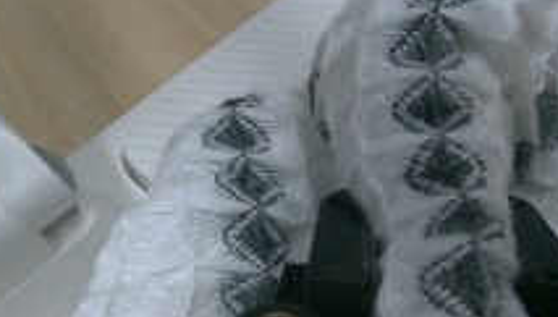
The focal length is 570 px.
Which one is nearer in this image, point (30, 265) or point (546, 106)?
point (546, 106)

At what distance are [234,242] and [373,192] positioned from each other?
2.6cm

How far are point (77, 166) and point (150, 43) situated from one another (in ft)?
0.166

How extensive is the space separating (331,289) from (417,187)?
1.6cm

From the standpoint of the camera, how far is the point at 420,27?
0.073 m

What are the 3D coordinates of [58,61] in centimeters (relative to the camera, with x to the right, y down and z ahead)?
(-7.1, -3.1, 20.3)

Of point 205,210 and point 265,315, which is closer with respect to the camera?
point 265,315

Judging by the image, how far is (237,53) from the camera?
18.4cm

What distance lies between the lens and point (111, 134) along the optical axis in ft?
0.576

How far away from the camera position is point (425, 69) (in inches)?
2.75

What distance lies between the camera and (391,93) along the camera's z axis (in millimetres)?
70

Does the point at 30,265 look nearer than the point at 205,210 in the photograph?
No

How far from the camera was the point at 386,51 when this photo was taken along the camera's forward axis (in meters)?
0.073

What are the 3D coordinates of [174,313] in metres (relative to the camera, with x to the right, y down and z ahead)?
(-0.015, 0.022, 0.083)

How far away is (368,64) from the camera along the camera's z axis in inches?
2.90

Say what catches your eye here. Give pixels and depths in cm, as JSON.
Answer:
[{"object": "cloth", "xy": [499, 108], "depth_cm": 7.0}]

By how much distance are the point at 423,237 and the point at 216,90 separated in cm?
12.0

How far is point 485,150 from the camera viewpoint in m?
0.065
